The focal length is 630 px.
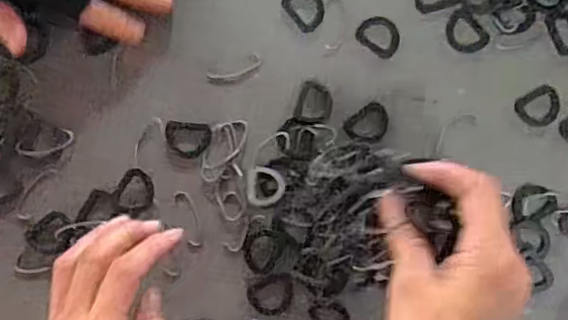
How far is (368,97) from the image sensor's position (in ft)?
1.38

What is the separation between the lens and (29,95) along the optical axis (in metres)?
0.40

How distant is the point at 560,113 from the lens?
0.43m

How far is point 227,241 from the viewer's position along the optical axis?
407 mm

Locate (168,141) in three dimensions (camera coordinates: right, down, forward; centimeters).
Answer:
(-7.5, -1.2, 41.0)

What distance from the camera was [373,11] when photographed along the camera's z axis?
1.395 ft

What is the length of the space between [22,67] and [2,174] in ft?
0.23

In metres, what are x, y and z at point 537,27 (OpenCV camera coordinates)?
(0.170, -0.089, 0.426)

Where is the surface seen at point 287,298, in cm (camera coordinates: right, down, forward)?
(0.2, 8.9, 40.8)

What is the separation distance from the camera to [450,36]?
42.6 cm

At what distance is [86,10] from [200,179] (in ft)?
0.43

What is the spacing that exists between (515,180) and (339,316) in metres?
0.15

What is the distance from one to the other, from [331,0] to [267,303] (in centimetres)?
20.5

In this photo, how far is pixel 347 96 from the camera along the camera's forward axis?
418 mm

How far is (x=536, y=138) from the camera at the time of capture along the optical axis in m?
0.42

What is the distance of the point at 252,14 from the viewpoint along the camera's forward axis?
419 mm

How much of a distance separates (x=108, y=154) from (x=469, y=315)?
243 millimetres

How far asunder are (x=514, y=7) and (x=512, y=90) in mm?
55
